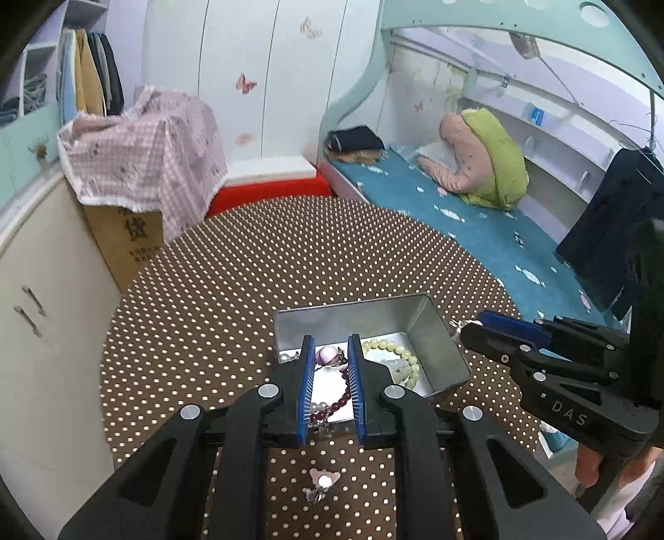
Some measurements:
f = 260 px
1. I'd like to know which is nearer the camera: the brown dotted tablecloth at (249, 270) or the open metal tin at (436, 328). Use a full sentence.
Between the brown dotted tablecloth at (249, 270) and the open metal tin at (436, 328), the one that comes first in depth is the open metal tin.
2. Which has the lower depth value, the blue cover at (477, 216) or the pink bead ornament at (326, 355)? Use a full sentence.
Between the blue cover at (477, 216) and the pink bead ornament at (326, 355), the lens is nearest to the pink bead ornament.
3. Compute the norm of the vector from the open metal tin at (436, 328) to the blue cover at (477, 216). Roughly is fine. Use a full sentence.
The estimated distance from the blue cover at (477, 216) to the open metal tin at (436, 328) is 125 cm.
4. Which is the more faraway one, the spot at pixel (114, 315) or the pearl at (324, 482)? Use a full sentence.
Of the spot at pixel (114, 315) and the pearl at (324, 482), the camera is farther from the spot at pixel (114, 315).
5. Say the depth of the spot at pixel (119, 351). Roughly is fine. Use a full sentence.
The depth of the spot at pixel (119, 351) is 21 cm.
6. Which has the larger distance to the camera, the spot at pixel (501, 163) or the spot at pixel (520, 322)? Use a full sentence.
Of the two, the spot at pixel (501, 163) and the spot at pixel (520, 322), the farther is the spot at pixel (501, 163).
